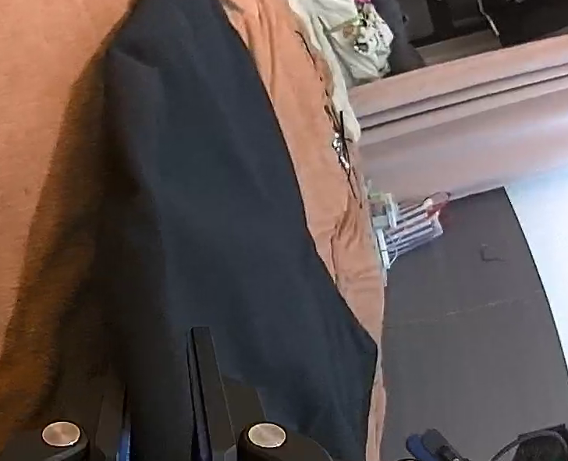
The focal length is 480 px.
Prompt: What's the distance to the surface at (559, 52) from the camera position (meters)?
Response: 1.63 m.

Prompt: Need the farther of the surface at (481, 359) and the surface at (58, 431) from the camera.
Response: The surface at (481, 359).

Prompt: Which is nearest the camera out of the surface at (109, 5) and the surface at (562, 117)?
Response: The surface at (109, 5).

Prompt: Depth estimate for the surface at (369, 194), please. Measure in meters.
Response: 2.05 m.

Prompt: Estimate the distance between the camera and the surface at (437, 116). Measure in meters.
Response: 1.83 m.

